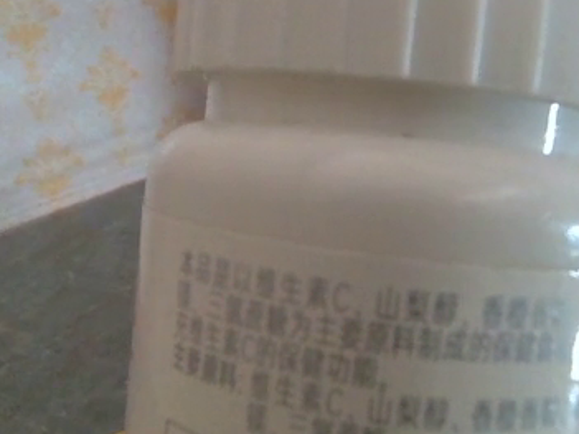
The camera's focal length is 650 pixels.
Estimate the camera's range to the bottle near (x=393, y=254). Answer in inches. 1.9 inches.
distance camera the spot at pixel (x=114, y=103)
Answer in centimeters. 58.0 centimeters.
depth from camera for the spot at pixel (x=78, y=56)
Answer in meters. 0.540 meters.
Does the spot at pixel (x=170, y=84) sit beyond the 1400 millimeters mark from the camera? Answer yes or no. No.
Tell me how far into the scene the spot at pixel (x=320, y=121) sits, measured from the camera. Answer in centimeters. 5.4 centimeters.
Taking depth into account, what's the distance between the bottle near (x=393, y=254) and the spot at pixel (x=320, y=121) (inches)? 0.5 inches.
